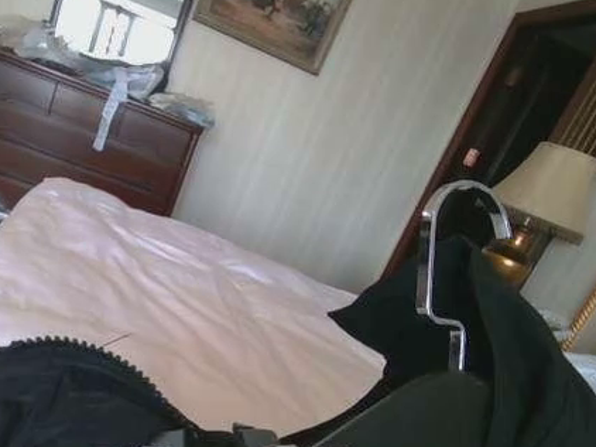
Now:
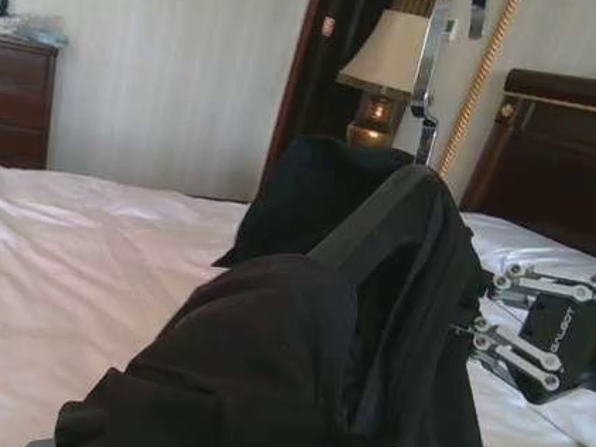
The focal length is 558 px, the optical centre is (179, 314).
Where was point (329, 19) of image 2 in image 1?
[474, 150]
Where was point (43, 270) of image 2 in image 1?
[147, 289]
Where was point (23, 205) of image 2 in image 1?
[140, 237]
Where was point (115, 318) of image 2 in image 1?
[212, 347]
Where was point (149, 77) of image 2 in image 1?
[281, 172]
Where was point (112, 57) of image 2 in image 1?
[250, 148]
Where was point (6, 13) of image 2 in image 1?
[164, 90]
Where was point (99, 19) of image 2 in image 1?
[246, 112]
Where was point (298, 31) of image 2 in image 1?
[439, 157]
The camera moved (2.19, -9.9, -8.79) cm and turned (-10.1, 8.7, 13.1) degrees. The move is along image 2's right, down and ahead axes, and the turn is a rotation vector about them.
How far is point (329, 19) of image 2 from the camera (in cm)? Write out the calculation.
Match in image 1: (474, 150)
Lens distortion: small
Corrected for the turn = (474, 150) rotated by (10.1, -8.7, -13.1) degrees = (336, -5)
Disparity in y = -5 - 19 = -24 px
Pixels from centre = -5 - 314 = -319 px
Depth = (focal length * move down - pixels from centre * move ahead) / disparity = (558 * (-9.9) - (-319) * (-8.79)) / (-24) = (-5524.2 - 2804.01) / (-24) = -8328.21 / (-24) = 347.0 cm
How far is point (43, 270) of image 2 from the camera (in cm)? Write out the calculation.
Match in image 1: (147, 289)
Lens distortion: small
Corrected for the turn = (147, 289) rotated by (10.1, -8.7, -13.1) degrees = (43, 206)
Disparity in y = 206 - 270 = -64 px
Pixels from centre = 206 - 314 = -108 px
Depth = (focal length * move down - pixels from centre * move ahead) / disparity = (558 * (-9.9) - (-108) * (-8.79)) / (-64) = (-5524.2 - 949.32) / (-64) = -6473.52 / (-64) = 101.1 cm
